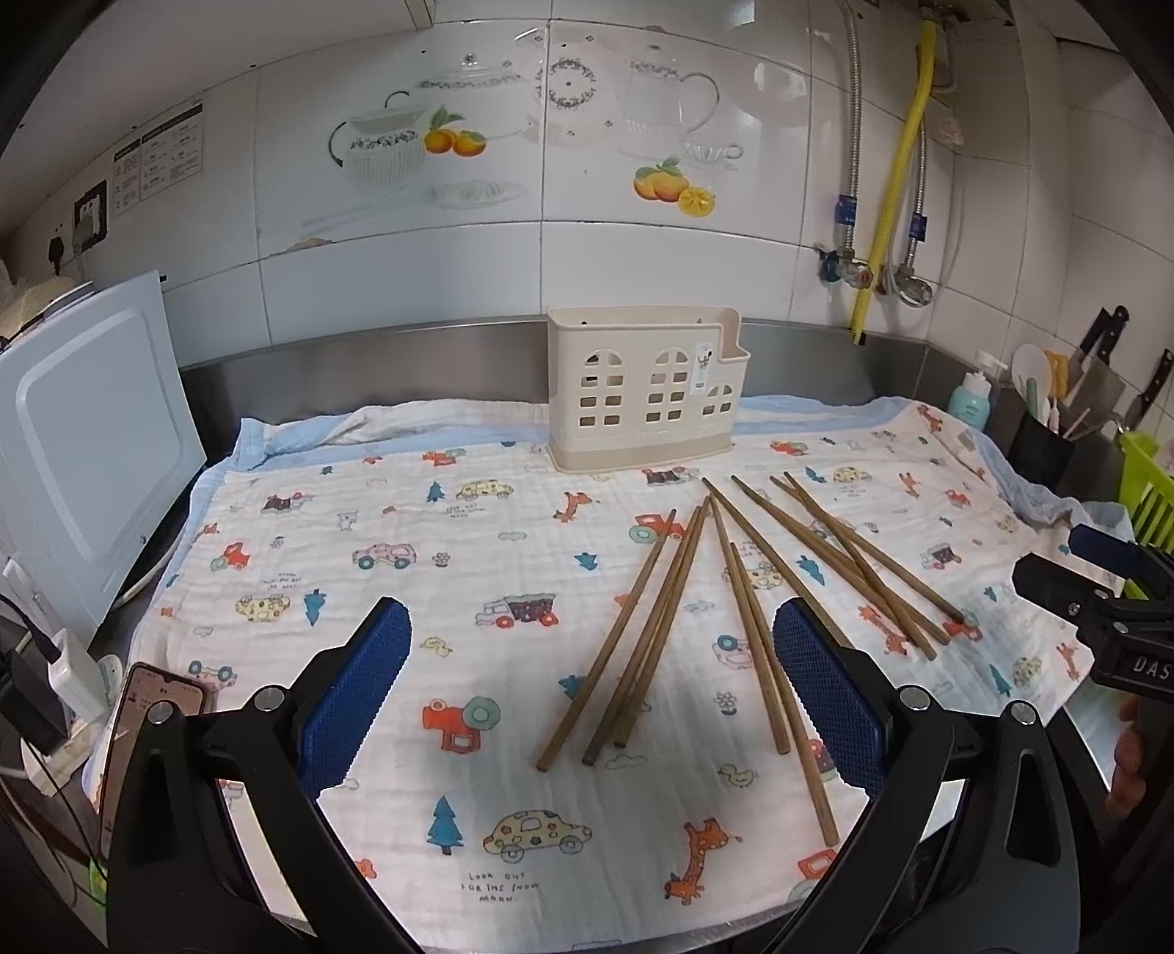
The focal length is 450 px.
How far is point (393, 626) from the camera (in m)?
0.098
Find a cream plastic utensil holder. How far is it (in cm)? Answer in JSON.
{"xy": [646, 385], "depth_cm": 39.0}
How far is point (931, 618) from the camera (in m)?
0.272
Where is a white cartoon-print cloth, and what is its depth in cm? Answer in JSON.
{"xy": [511, 561], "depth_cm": 32.4}
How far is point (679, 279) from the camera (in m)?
0.495
